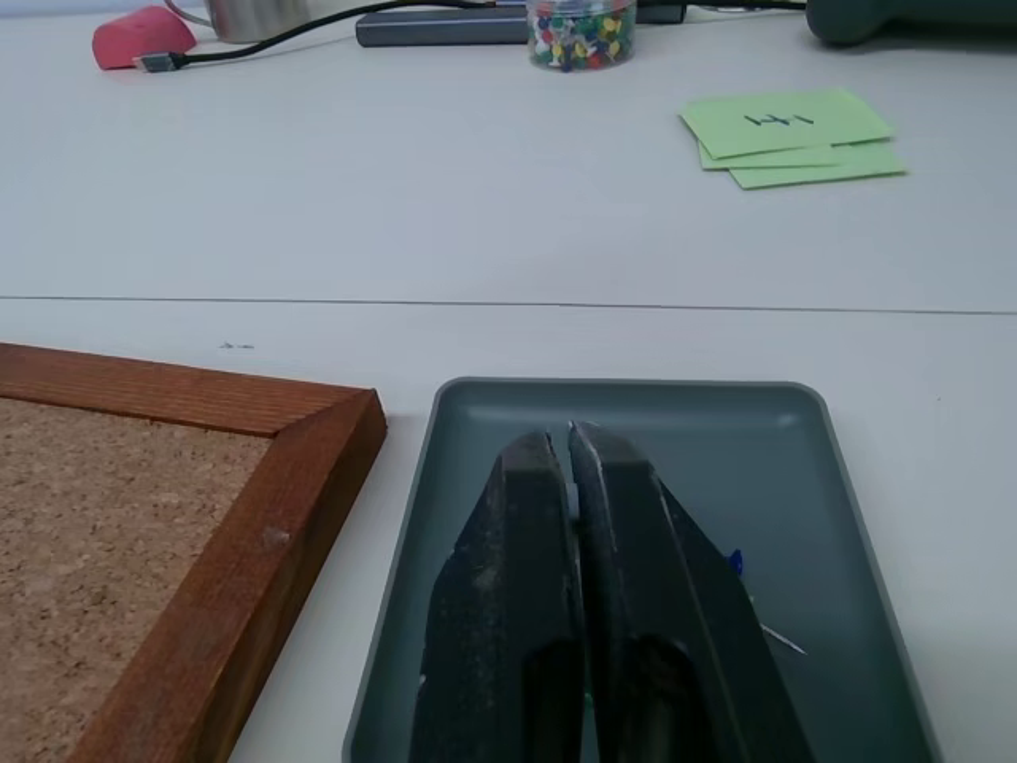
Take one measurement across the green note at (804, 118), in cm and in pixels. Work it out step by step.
Real span ≈ 8.4 cm
Endpoints: (693, 131), (875, 111)
Apparent span = √((875 - 693)² + (131 - 111)²) = 183 px
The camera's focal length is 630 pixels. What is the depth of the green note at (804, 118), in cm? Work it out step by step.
Distance from the camera = focal length × real span / apparent span = 630 × 8.4 / 183 = 28.9 cm
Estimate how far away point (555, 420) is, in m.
0.161
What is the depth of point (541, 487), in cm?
7.5
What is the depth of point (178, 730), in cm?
10.2
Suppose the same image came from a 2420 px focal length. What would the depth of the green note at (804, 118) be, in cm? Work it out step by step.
Distance from the camera = focal length × real span / apparent span = 2420 × 8.4 / 183 = 111.1 cm
